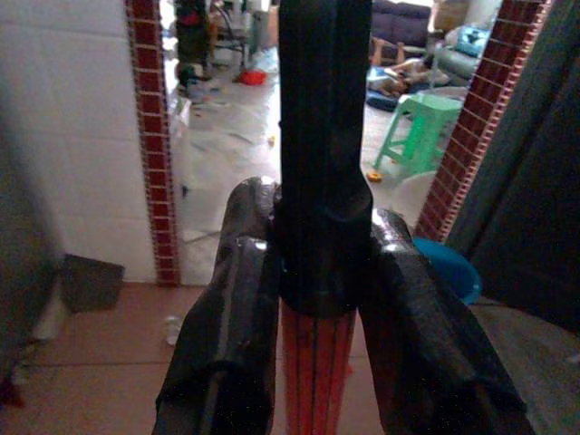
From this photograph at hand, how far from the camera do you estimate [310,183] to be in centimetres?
7.1

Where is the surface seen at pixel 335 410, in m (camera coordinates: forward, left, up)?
(0.123, -0.014, -0.065)

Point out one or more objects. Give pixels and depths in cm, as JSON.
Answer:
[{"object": "red handle", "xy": [314, 366], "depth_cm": 10.1}]

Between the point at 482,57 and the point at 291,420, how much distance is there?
122.5 cm

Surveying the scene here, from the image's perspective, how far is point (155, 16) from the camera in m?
0.78

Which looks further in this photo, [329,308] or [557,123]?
[557,123]

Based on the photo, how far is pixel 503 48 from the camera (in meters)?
1.00

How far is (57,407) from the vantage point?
863mm

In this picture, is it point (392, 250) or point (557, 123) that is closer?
point (392, 250)

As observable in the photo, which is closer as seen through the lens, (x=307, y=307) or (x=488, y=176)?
(x=307, y=307)

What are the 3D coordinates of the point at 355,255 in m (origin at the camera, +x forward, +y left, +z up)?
(0.079, -0.013, -0.008)

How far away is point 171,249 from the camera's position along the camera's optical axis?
1114mm

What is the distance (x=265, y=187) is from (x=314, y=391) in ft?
0.20

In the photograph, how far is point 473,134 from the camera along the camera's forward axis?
1.10m

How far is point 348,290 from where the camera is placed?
0.09 metres

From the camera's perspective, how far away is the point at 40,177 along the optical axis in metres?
0.96

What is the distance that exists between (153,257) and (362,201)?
115.6 cm

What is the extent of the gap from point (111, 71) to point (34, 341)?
71.2cm
